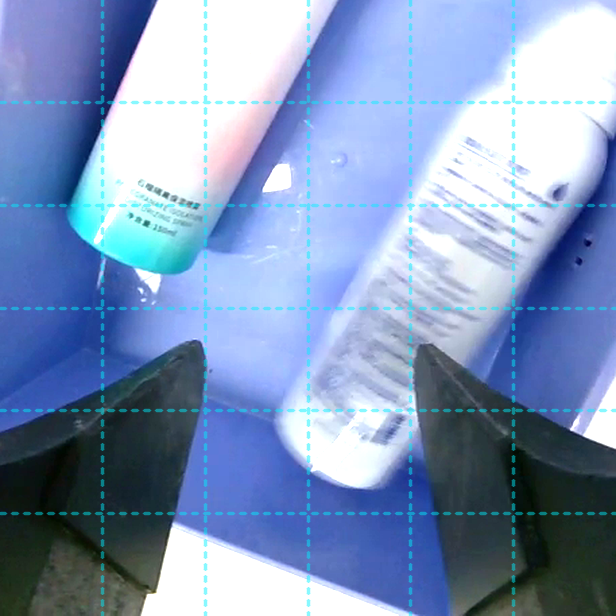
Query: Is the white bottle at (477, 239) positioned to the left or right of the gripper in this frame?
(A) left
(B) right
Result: B
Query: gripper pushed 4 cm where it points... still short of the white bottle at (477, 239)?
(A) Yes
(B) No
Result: B
